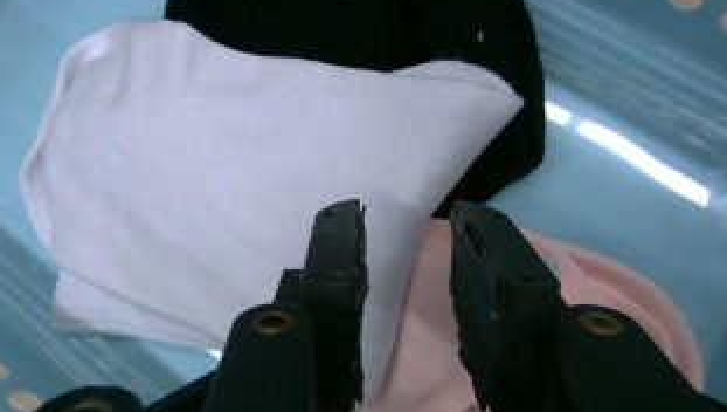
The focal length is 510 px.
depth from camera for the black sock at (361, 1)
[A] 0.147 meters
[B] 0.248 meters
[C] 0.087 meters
[A] 0.147 meters
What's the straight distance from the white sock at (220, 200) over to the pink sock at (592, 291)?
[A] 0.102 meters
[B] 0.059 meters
[A] 0.102 meters
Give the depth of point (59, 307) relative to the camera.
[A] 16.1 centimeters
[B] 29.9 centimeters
[A] 16.1 centimeters
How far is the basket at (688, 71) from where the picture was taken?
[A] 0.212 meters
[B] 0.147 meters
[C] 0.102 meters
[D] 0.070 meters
[B] 0.147 meters
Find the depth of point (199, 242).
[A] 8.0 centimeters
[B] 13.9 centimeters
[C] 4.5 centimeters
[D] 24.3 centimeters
[B] 13.9 centimeters
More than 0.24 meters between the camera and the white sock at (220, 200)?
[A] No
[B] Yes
[A] No
